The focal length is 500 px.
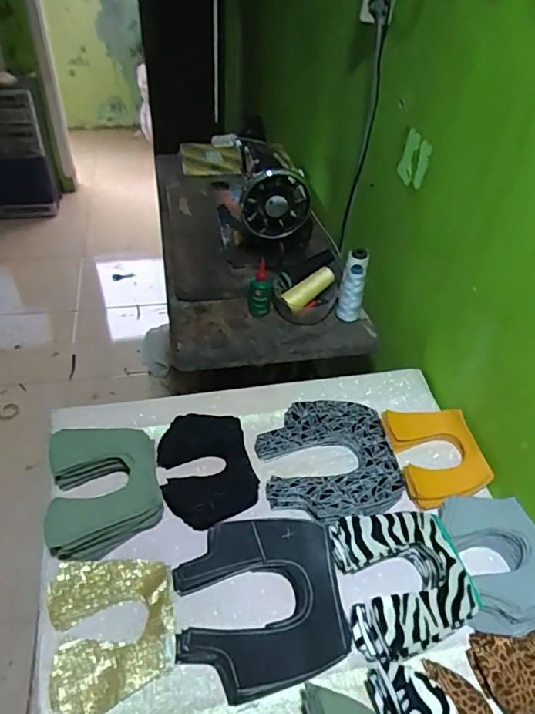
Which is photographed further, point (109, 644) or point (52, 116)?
point (52, 116)

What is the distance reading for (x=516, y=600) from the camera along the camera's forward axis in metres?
0.57

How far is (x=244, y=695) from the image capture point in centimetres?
52.1

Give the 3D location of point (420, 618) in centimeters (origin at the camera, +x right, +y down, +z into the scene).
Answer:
(16.5, 28.2, 54.1)

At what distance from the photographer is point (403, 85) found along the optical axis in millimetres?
827

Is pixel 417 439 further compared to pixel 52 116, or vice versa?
pixel 52 116

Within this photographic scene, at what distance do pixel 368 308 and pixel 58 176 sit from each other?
73.29 inches

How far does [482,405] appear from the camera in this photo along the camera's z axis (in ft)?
2.45

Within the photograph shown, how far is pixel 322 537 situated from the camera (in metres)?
0.61

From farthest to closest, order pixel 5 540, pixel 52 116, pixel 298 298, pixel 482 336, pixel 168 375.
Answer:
pixel 52 116, pixel 168 375, pixel 5 540, pixel 298 298, pixel 482 336

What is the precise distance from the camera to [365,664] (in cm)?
55.2

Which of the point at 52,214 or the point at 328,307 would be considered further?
the point at 52,214

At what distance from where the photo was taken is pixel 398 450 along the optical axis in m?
0.76

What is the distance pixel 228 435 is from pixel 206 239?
1.707 feet

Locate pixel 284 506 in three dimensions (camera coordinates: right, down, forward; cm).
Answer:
(2.2, 20.1, 67.7)

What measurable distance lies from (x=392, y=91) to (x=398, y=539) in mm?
707

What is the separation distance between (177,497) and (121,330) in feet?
4.83

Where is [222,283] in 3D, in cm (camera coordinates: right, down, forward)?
(-9.0, -14.8, 100.7)

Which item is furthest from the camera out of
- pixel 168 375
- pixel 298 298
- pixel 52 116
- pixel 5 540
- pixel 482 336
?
pixel 52 116

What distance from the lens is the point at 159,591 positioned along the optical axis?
57.0cm

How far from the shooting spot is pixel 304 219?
3.127ft

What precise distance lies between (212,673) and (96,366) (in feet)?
4.63

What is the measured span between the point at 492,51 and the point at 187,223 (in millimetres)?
692
